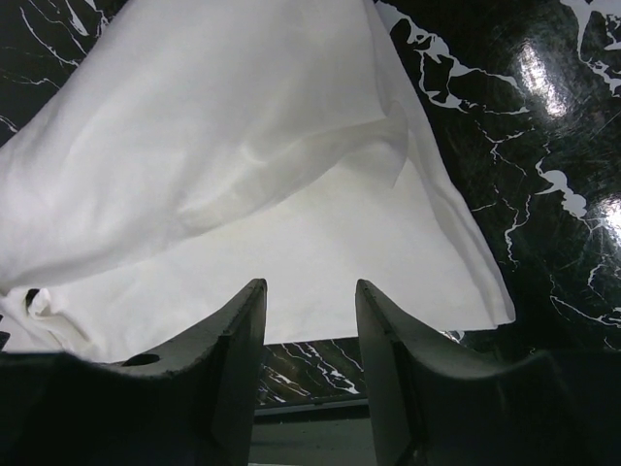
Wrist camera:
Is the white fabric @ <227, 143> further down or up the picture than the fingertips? The white fabric @ <227, 143> is further up in the picture.
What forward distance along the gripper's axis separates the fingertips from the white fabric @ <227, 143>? Close to 7.4cm.
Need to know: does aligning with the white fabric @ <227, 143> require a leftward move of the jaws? Yes.
